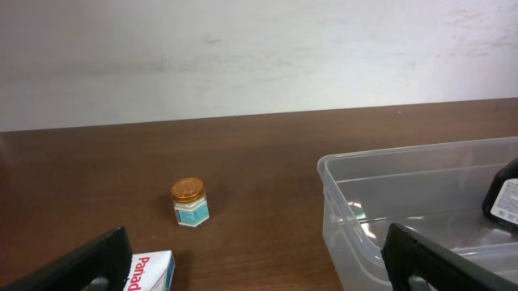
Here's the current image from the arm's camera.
Operator: How far off is the dark bottle at [500, 200] from the hand's fingertips?
(a) 11.4 cm (b) 6.6 cm (c) 34.2 cm (d) 19.7 cm
Robot: c
Operator: How far are the pincers' tips from the container at [416, 186]?
(a) 60.2 cm (b) 27.6 cm (c) 5.8 cm (d) 12.6 cm
Robot: b
Operator: Compute the distance from the fingertips to the gold lid at [188, 190].
(a) 79.8 cm (b) 23.0 cm (c) 42.9 cm
Robot: b
